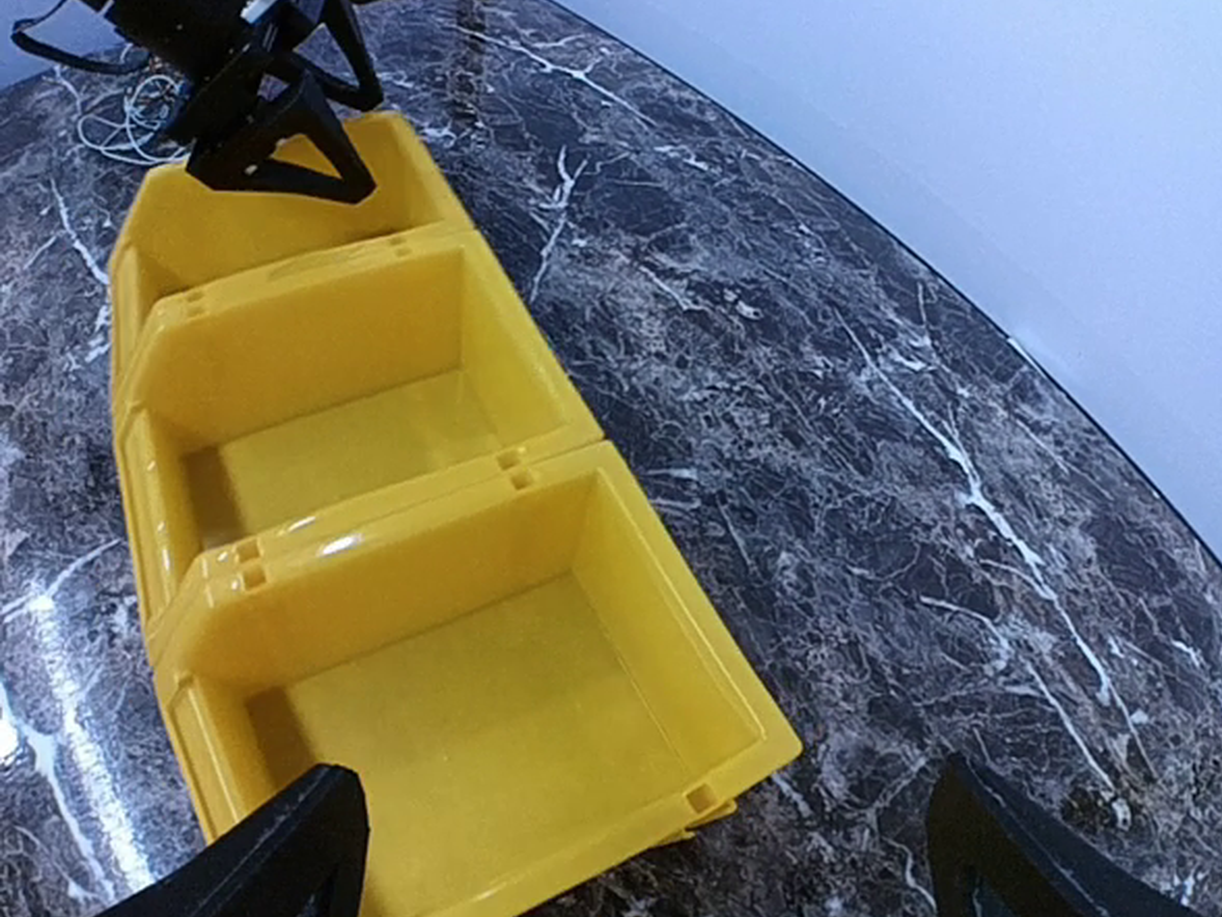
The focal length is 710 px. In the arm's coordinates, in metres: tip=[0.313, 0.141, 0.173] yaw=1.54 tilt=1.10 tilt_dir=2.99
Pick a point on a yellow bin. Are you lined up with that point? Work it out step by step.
Yellow bin: at (505, 646)
Going straight down, the gripper lands at: (566, 857)
Offset right in the image: about -0.022 m
Offset up in the image: about 0.084 m
Image right, in the arm's axes = (cos(yaw), sin(yaw)) = (cos(1.54), sin(1.54)) = (0.031, 1.000)
Image up, in the arm's axes = (-sin(yaw), cos(yaw)) = (-1.000, 0.031)
Move = offset right * image right + offset up * image up = -0.022 * (0.031, 1.000) + 0.084 * (-1.000, 0.031) = (-0.085, -0.019) m
New position = tip + move = (0.313, 0.141) + (-0.085, -0.019) = (0.228, 0.122) m
Distance to move = sqrt((-0.085)^2 + (-0.019)^2) = 0.087 m
Lined up (within 0.02 m)? 0.087 >= 0.02, so no
